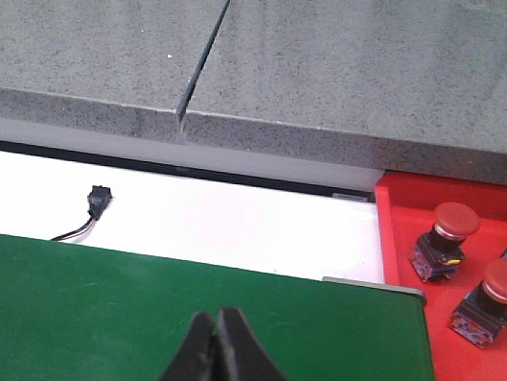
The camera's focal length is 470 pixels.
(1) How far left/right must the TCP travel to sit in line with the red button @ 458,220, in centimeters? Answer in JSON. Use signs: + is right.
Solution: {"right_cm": 20.6}
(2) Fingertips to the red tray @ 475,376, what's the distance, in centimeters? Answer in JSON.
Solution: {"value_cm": 35.9}
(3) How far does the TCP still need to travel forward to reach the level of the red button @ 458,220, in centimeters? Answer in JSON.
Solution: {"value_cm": 28.4}
